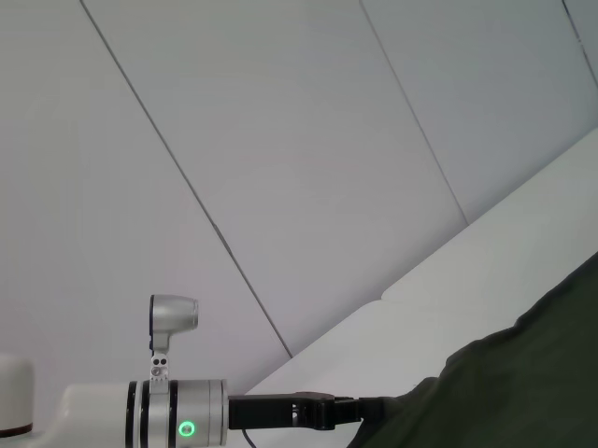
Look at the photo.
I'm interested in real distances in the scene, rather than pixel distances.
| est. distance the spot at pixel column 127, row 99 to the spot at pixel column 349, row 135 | 34.1cm |
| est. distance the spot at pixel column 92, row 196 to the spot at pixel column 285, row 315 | 32.7cm |
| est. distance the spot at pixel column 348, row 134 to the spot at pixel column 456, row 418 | 52.1cm |
